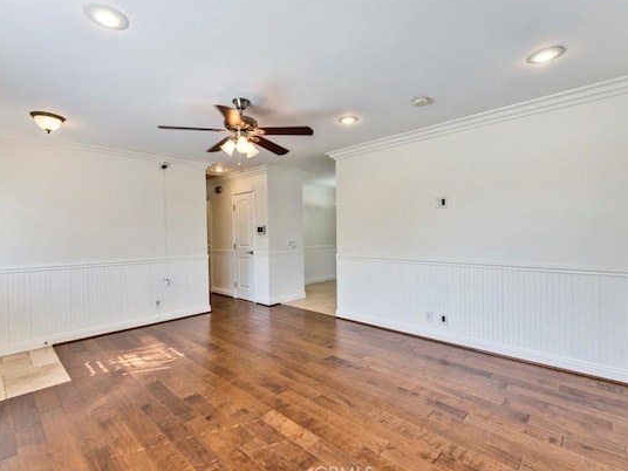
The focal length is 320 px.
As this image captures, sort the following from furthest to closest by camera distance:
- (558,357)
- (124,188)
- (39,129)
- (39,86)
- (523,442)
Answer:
(124,188), (39,129), (558,357), (39,86), (523,442)

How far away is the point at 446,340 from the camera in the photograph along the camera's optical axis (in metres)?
3.71

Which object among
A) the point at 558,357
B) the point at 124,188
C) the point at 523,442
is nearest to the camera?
the point at 523,442

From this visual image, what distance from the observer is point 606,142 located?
2.72m

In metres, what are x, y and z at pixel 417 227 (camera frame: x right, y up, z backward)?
(1.30, 0.10, -3.94)

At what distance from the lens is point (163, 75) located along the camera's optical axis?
2.37m

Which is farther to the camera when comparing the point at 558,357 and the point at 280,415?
the point at 558,357

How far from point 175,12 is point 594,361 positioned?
4129 mm

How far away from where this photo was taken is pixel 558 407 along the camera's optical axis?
2.36 metres

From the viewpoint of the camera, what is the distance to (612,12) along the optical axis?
176 centimetres

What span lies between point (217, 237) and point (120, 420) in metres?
4.75

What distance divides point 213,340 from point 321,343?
1353 mm

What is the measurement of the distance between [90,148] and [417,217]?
4334 millimetres

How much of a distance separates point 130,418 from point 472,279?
3428 mm

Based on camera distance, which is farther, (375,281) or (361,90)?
(375,281)

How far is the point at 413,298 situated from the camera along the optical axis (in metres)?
4.02

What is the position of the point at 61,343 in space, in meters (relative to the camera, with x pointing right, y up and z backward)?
(-3.10, -1.33, -3.91)

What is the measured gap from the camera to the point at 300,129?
2620mm

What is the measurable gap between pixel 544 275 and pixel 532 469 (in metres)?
1.86

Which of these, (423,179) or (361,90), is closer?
(361,90)

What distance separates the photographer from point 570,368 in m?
2.90

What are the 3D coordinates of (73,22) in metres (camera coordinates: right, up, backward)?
(-1.35, 1.20, -1.78)

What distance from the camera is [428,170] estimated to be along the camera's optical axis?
12.5 feet
